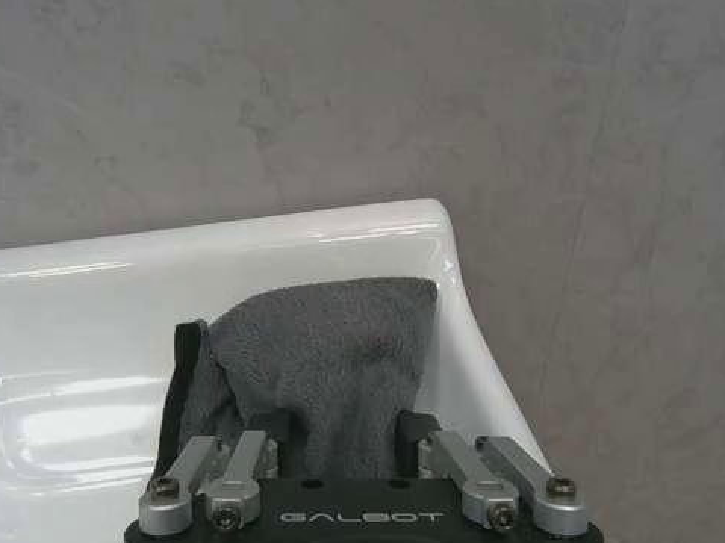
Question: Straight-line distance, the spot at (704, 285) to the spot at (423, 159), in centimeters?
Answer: approximately 20.2 cm

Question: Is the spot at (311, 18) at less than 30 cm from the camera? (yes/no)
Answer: yes

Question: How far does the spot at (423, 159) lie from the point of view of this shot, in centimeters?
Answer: approximately 27.9 cm

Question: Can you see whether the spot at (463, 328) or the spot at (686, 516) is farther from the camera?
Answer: the spot at (686, 516)

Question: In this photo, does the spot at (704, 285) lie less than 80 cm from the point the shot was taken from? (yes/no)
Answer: yes

